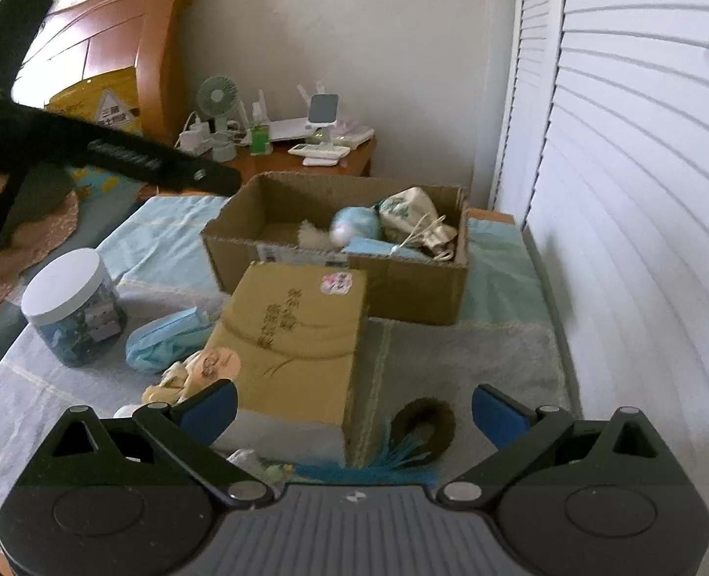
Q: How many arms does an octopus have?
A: An octopus has eight arms.
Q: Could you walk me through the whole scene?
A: An open cardboard box holding a few soft items sits on a grey and pale-blue cloth, with a closed brown box in front of it and a clear jar, a blue face mask and a blue tassel nearby. Behind them, a small fan and other odds and ends stand on a wooden surface beside a plain wall, with white slatted panels on the right. A black gripper with blue pads reaches in from the bottom edge.
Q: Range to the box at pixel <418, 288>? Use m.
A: 0.281m
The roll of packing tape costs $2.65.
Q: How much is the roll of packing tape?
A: The roll of packing tape costs $2.65.
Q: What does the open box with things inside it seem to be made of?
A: It seems to be made of brown cardboard.
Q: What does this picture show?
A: It shows a gripper facing two brown boxes, a jar, a blue mask and other small items on a cloth-covered surface in a room.
